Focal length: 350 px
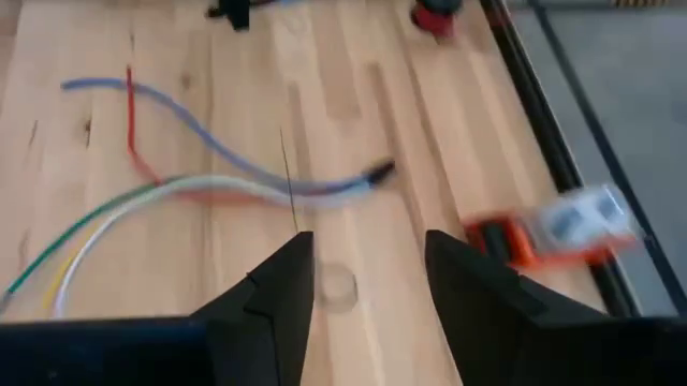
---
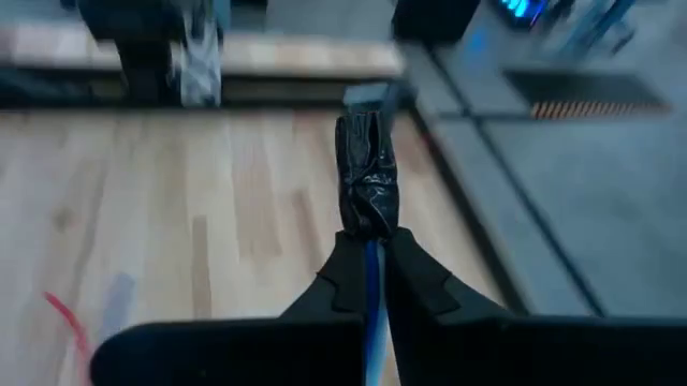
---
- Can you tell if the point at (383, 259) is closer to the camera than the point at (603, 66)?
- yep
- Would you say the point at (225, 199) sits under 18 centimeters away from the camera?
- nope
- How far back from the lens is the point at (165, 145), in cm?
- 41.4 centimeters
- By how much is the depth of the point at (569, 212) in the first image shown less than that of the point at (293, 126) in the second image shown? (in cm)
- 15.1 centimeters
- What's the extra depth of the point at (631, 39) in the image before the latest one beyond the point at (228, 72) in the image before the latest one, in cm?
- 139.1 centimeters
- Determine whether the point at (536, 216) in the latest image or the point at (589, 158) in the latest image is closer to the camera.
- the point at (536, 216) in the latest image
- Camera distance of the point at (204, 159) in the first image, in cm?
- 38.6 centimeters
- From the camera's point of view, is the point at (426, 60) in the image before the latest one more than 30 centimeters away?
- yep
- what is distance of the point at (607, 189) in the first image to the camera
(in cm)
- 33.3 centimeters
